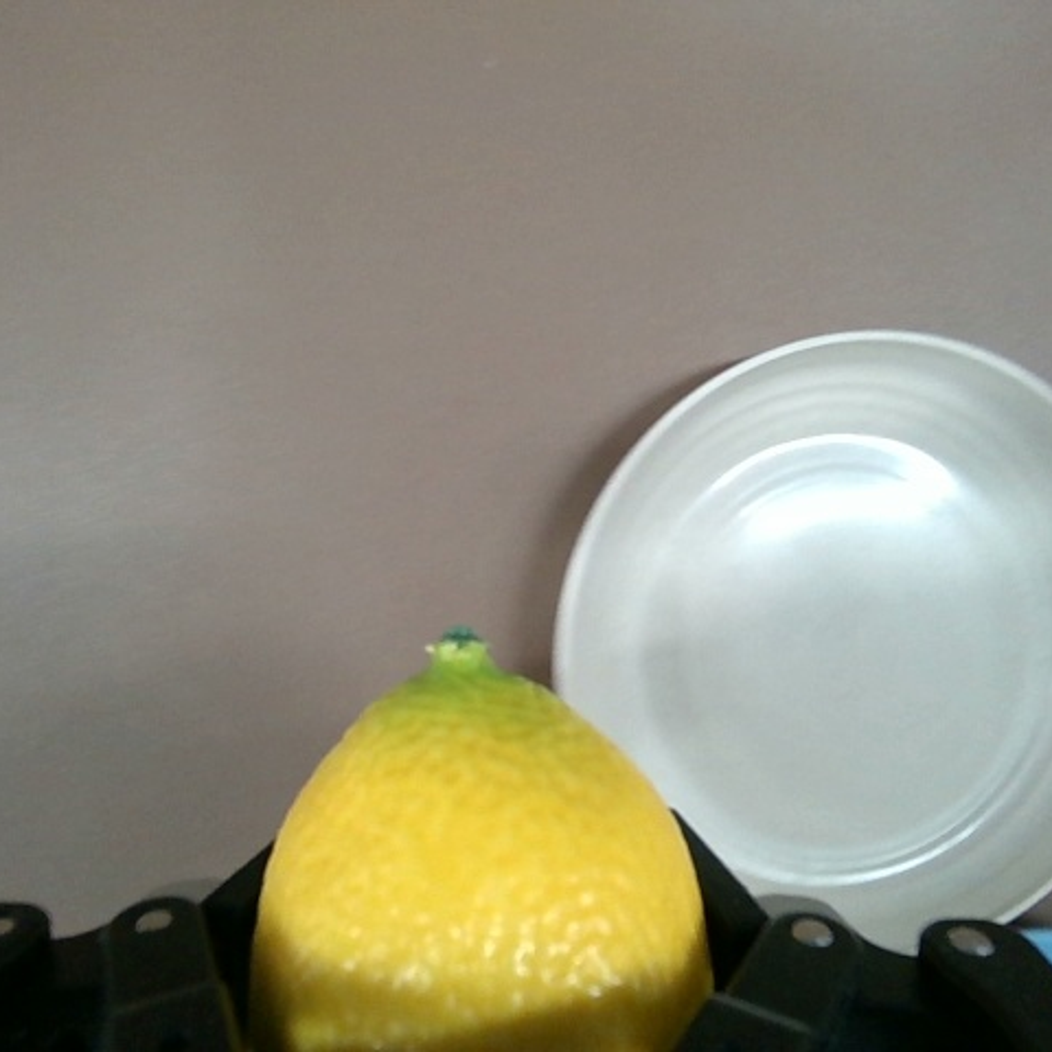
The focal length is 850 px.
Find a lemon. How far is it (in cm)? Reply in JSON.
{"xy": [483, 886], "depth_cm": 10.5}
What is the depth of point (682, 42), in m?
0.268
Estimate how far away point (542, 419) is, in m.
0.270
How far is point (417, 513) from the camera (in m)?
0.267
